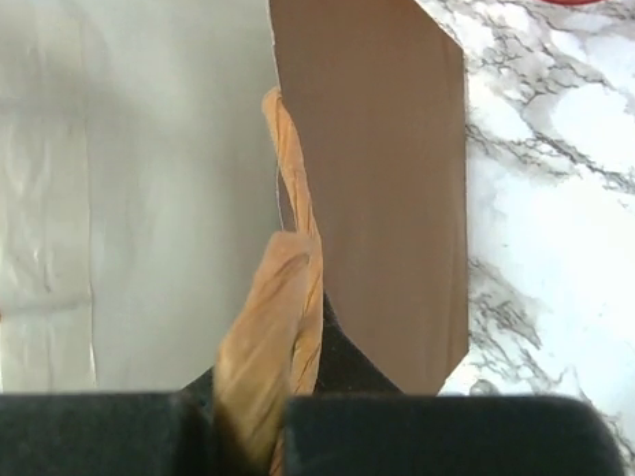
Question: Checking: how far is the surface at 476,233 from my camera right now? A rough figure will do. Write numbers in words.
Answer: Thirty-eight centimetres

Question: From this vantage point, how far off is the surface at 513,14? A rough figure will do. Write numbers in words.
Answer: Thirty-six centimetres

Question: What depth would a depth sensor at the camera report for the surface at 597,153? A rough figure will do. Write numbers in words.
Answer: Thirty-five centimetres

